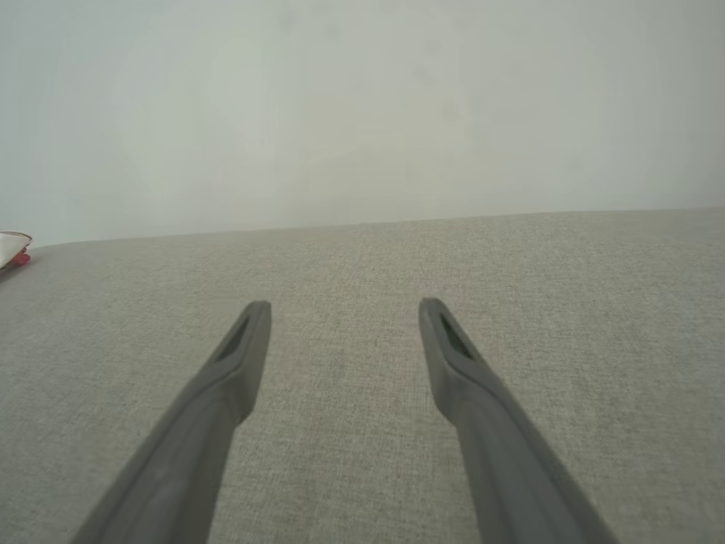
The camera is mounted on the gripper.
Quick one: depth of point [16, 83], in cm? roughly 55.2 centimetres
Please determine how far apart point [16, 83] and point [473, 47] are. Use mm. roughly 663 millimetres
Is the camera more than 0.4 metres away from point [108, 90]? yes
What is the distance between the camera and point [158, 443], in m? roughly 0.063 metres
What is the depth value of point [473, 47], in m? roughly 0.405 metres
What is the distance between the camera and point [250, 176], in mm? roughly 534 millimetres
